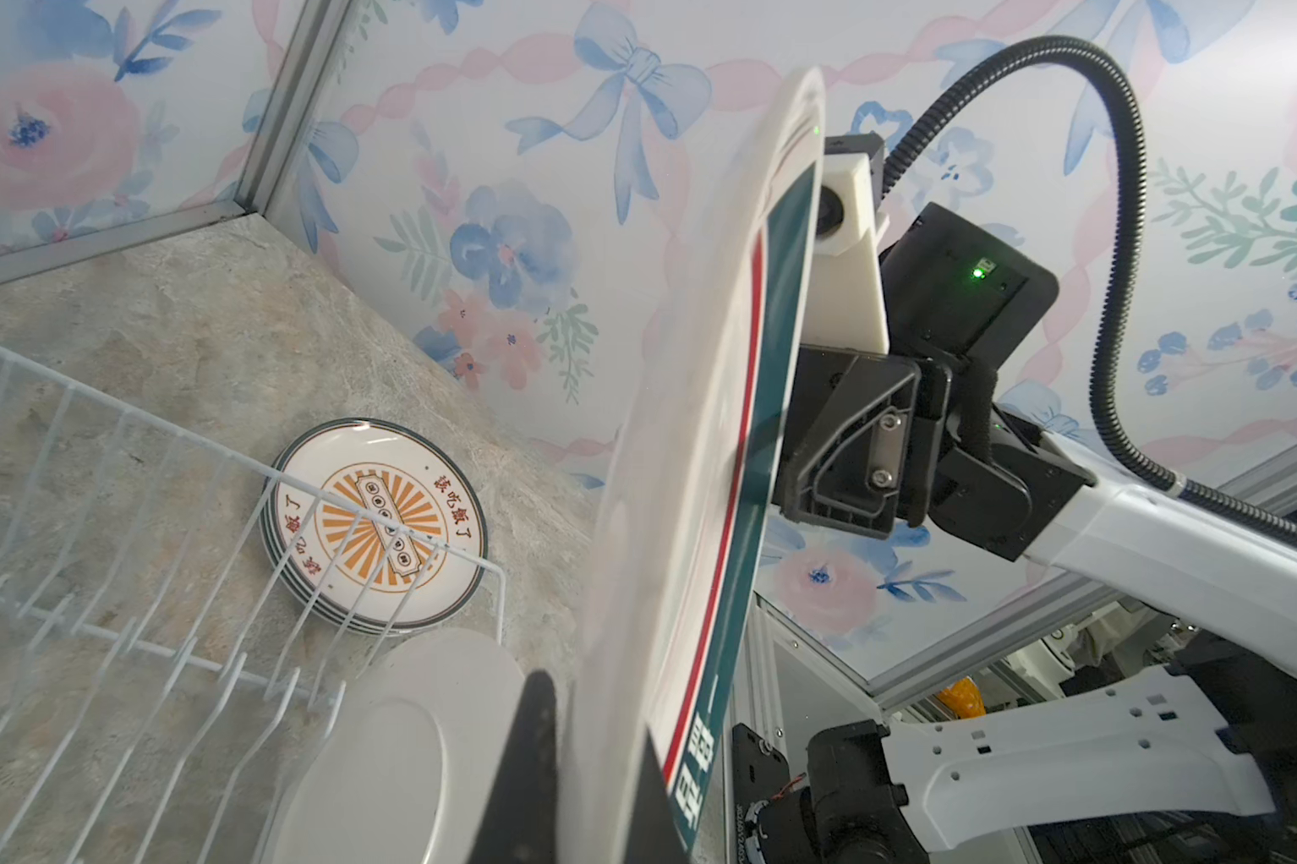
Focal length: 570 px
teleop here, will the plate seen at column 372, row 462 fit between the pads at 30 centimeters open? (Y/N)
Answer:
Y
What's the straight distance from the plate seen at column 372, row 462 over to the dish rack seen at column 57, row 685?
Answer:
Roughly 23.4 centimeters.
